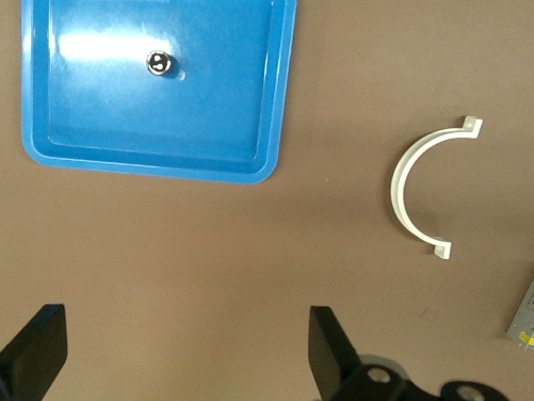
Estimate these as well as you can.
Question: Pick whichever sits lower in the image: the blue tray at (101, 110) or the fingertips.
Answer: the fingertips

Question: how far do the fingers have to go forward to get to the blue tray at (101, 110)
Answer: 40.0 centimetres

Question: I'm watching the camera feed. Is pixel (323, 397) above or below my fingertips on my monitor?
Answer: below

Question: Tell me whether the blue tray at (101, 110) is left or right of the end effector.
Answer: left

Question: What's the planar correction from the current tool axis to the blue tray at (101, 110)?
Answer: 14.0 centimetres left and 11.2 centimetres up

